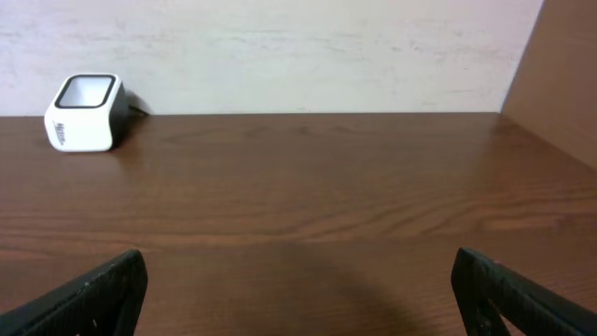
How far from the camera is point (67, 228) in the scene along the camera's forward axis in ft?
1.073

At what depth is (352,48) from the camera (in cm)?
55.6

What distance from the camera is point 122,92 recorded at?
0.506 metres

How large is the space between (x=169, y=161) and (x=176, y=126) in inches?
4.81

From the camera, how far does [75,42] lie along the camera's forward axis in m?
0.503

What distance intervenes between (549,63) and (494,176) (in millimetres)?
276

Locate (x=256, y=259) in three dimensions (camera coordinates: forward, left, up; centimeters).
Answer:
(30.2, 3.9, -9.2)

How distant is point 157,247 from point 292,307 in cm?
15.3

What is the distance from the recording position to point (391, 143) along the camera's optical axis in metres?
0.520

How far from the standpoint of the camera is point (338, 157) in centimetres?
47.4

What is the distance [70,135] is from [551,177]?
0.717m

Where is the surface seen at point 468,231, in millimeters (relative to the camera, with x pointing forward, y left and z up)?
(347, -199, -74)

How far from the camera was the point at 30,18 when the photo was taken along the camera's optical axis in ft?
1.568

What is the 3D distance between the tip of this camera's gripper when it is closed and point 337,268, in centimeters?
21.6

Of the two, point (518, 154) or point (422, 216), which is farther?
point (518, 154)

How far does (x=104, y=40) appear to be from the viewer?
506 mm

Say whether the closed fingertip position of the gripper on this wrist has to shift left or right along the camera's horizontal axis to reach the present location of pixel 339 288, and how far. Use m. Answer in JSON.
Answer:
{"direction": "right", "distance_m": 0.040}

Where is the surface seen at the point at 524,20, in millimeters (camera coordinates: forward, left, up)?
(562, -429, 275)

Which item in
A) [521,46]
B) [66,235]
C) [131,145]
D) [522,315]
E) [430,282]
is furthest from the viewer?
[521,46]

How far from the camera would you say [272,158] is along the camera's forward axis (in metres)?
0.464

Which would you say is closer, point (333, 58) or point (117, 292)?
point (117, 292)

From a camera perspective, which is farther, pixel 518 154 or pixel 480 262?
pixel 518 154

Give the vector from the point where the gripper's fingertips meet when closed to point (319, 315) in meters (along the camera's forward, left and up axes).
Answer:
(0.160, -0.020, -0.090)

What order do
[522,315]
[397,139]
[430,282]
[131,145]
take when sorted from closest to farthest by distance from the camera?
[522,315] → [430,282] → [131,145] → [397,139]

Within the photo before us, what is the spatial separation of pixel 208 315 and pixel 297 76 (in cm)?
44.4

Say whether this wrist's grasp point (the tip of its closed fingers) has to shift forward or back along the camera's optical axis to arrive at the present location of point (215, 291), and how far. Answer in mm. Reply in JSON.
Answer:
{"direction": "forward", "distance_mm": 175}

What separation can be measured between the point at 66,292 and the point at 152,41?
543mm
